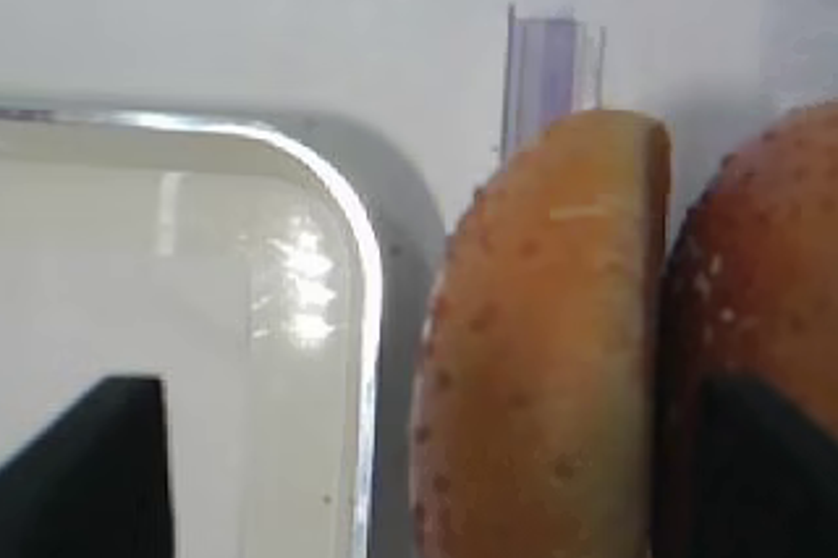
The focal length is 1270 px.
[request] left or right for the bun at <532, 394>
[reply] Right, no doubt.
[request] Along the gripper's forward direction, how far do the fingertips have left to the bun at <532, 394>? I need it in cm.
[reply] Roughly 1.3 cm.
